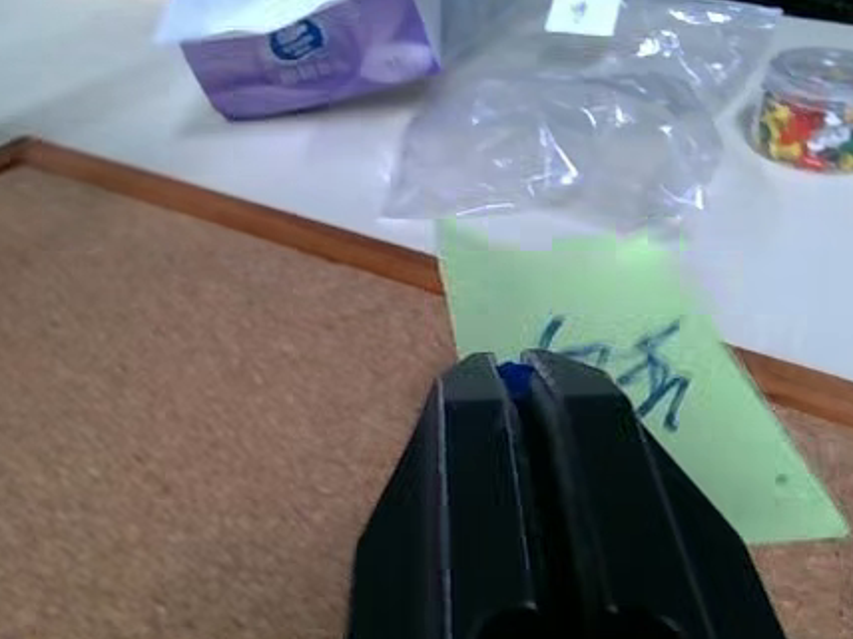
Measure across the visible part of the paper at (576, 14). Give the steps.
Physical size ~ 3.9 cm
Edges: (548, 12), (617, 17)
Size in pixels = sqrt((617 - 548)**2 + (17 - 12)**2) = 69 px
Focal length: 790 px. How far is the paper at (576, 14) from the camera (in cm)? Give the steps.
Distance from the camera = focal length * physical size / size in pixels = 790 * 3.9 / 69 = 44.7 cm
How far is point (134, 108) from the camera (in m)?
0.420
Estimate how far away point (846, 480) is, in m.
0.202
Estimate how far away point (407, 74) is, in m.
0.383
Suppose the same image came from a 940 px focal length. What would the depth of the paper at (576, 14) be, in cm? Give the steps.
Distance from the camera = focal length * physical size / size in pixels = 940 * 3.9 / 69 = 53.1 cm
